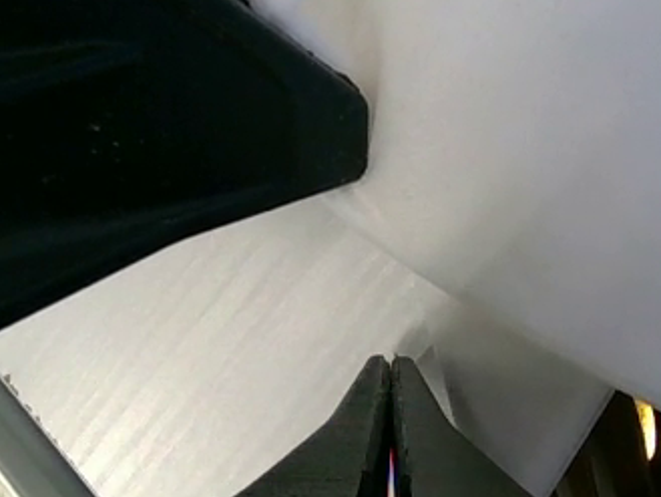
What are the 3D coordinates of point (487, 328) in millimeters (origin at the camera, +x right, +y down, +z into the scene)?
(30, 16, 150)

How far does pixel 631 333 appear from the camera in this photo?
0.142 meters

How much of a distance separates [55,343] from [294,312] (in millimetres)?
66

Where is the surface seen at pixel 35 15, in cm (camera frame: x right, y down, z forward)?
(-2.8, -2.2, 7.9)

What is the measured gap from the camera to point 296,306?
0.166 meters

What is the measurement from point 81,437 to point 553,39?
5.52 inches

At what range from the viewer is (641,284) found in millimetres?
141

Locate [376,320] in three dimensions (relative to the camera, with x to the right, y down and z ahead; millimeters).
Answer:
(10, 15, 158)

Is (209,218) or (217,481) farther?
(217,481)

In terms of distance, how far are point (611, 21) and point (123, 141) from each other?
9.5 cm

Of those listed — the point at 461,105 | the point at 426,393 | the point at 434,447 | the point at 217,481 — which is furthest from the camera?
the point at 217,481

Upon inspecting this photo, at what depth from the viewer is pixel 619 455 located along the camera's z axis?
0.139 meters

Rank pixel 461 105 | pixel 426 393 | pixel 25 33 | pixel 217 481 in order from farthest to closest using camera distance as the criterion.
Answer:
1. pixel 217 481
2. pixel 461 105
3. pixel 426 393
4. pixel 25 33

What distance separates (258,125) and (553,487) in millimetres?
86

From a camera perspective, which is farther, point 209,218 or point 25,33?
point 209,218

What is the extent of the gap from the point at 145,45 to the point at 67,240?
0.080 feet

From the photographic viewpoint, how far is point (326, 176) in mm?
110

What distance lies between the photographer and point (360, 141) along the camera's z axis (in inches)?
4.43

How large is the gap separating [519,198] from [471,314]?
0.079 ft

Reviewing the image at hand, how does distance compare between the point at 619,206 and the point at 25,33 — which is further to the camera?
the point at 619,206

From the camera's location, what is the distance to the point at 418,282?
154 millimetres

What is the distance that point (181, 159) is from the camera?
9.6cm

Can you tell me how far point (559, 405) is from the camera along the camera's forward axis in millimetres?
143
